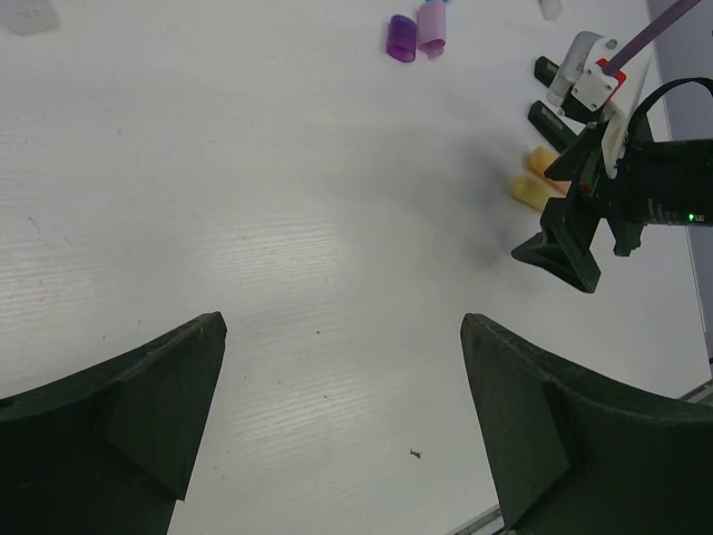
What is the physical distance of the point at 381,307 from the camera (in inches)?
13.15

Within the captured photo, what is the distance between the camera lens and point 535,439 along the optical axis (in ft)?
0.293

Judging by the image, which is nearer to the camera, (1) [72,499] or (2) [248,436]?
(1) [72,499]

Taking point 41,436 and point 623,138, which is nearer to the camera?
point 41,436

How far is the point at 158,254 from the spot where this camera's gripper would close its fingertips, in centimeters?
15.8

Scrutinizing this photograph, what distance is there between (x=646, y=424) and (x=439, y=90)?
38.3cm

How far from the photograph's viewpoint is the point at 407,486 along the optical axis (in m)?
0.330

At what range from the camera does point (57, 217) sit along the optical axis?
232 mm

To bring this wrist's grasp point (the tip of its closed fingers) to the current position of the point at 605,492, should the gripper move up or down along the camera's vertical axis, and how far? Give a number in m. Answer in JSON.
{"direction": "down", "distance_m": 0.017}

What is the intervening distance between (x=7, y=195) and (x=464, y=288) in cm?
31.9

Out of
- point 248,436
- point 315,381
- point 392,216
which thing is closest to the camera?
point 248,436

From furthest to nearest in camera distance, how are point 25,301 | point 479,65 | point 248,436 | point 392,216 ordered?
point 479,65
point 392,216
point 248,436
point 25,301

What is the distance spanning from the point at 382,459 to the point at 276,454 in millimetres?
84

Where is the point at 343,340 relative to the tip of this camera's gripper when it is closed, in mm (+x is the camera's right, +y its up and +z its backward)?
(-6, -32, -165)

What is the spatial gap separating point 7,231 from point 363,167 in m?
0.227

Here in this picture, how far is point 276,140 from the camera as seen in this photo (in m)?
0.303

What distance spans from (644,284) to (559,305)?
0.585 feet

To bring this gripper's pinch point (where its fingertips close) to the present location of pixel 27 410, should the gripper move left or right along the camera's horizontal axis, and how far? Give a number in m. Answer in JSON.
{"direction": "left", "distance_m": 0.048}

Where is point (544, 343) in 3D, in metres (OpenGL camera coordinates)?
(0.182, -0.069, -0.428)

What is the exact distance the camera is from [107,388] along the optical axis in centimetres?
8.4

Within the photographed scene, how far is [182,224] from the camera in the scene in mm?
265

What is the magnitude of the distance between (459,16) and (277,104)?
0.226 meters

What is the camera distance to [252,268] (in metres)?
0.285

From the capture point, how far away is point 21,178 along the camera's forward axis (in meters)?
0.226

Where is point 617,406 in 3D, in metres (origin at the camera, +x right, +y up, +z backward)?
(0.041, -0.021, -0.068)

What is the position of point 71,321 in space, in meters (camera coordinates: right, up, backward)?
(-0.154, -0.026, -0.231)

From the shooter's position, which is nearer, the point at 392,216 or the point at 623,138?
the point at 623,138
